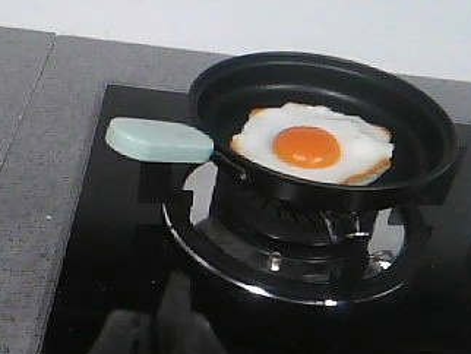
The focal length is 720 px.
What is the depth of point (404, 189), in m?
0.387
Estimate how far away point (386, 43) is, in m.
0.692
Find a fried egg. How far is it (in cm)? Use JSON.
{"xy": [316, 144], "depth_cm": 43.7}
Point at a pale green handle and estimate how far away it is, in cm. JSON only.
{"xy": [148, 141], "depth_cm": 34.5}
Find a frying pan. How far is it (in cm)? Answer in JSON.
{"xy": [261, 79], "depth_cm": 50.2}
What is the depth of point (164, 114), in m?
0.598
